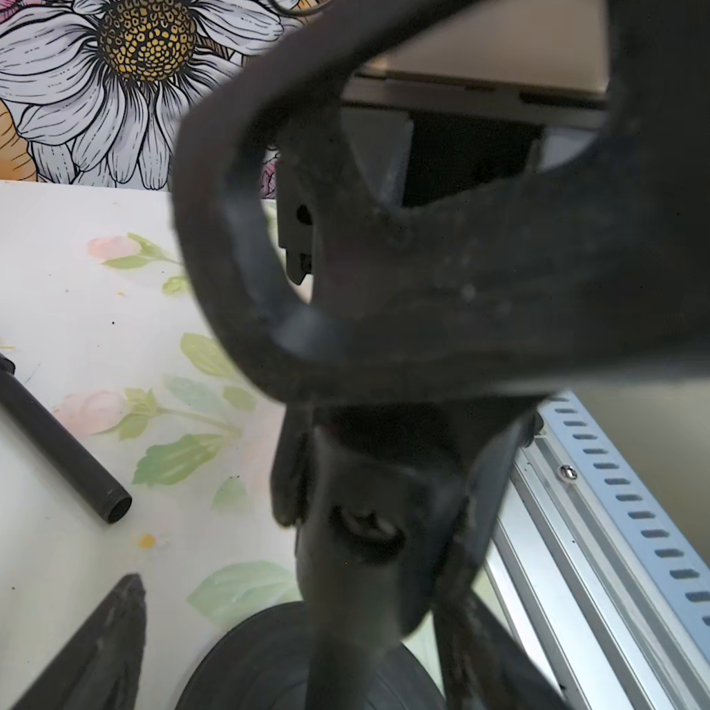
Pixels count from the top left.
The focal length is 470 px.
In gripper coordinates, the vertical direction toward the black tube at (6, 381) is down.
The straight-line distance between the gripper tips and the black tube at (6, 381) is 0.241 m.
